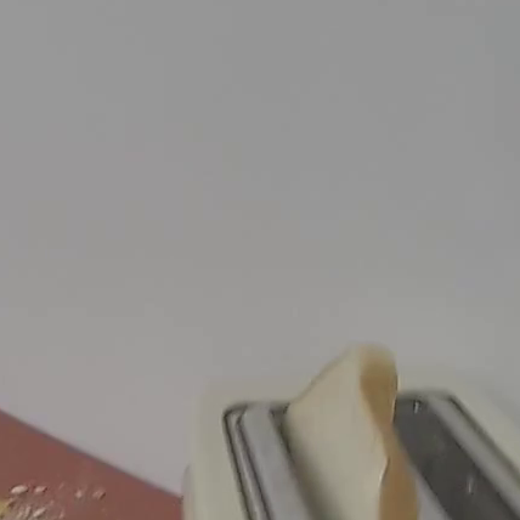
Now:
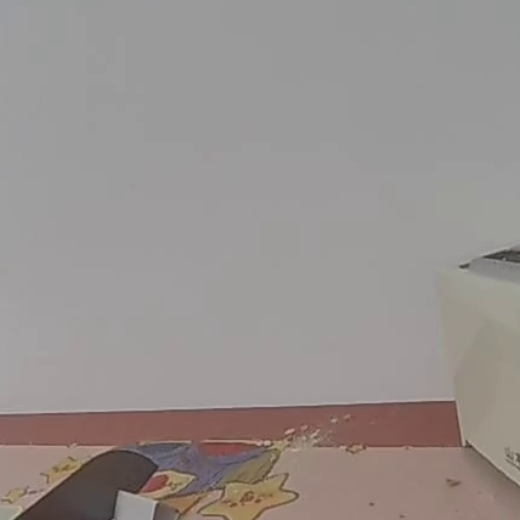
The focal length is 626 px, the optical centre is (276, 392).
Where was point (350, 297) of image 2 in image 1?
[133, 335]
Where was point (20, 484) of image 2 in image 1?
out of view
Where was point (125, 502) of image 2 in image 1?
out of view
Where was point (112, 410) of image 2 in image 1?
out of view
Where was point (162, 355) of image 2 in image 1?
out of view
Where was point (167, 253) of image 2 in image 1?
out of view
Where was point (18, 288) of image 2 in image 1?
out of view
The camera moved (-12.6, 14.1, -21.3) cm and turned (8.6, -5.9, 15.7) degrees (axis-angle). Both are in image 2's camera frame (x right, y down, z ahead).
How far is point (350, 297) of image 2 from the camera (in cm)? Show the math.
Match in image 1: (133, 335)
Lens distortion: small
Without the rotation = (133, 335) rotated by (-8.6, 5.9, -15.7) degrees = (201, 460)
Parallax in y = 460 - 297 = 163 px
Pixels from centre = 460 - 392 = 68 px
Depth = (focal length * move down - pixels from centre * move ahead) / parallax = (626 * 14.1 - 68 * (-21.3)) / 163 = (8826.6 - (-1448.4)) / 163 = 10275 / 163 = 63.0 cm
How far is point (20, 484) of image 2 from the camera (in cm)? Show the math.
Match in image 1: out of view, so can't triangulate
Depth: about 72.8 cm
